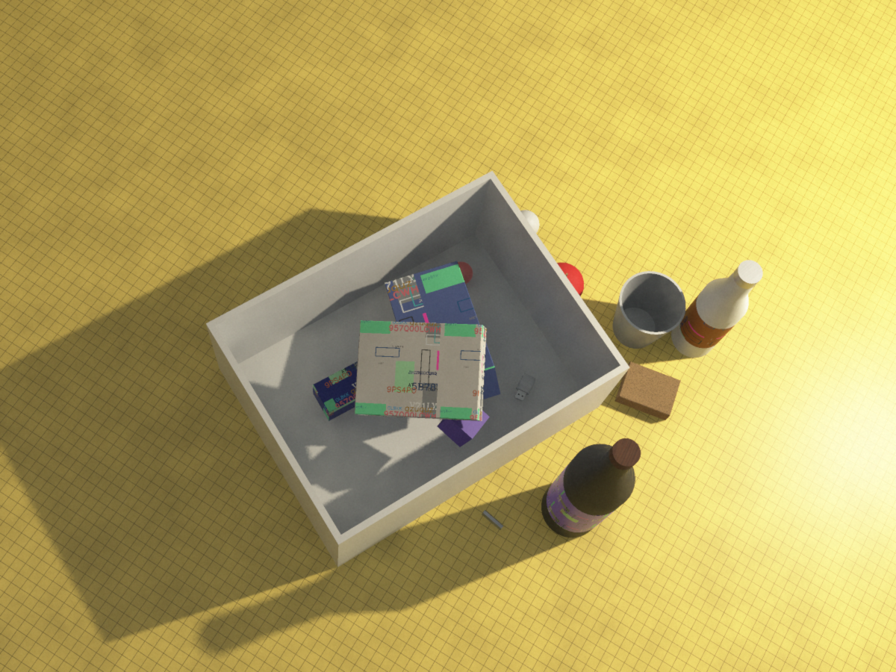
Input: Which sits in front relative to the camera, the bottle located at (716, 310) or point (443, 70)?
Output: the bottle located at (716, 310)
Input: Which sits in front relative to the camera, point (652, 322) or point (408, 339)?
Output: point (408, 339)
Input: need distance point (408, 339) to the cup located at (647, 309)
(Unit: m)
Output: 0.40 meters
Input: How far is point (482, 210) from the bottle located at (716, 310)? (Unit: m)
Output: 0.33 meters
Input: So how far away from us is the cup located at (647, 309) in this picture? (Unit: m)
Output: 1.57 meters
Input: please estimate depth for point (535, 334)
(Unit: m)
Output: 1.55 meters
Input: In this picture, how far from the camera is point (890, 287)? (Unit: m)
Output: 1.63 meters
Input: Please estimate how far point (443, 70) lies from point (535, 334). (Unit: m)
Output: 0.42 meters
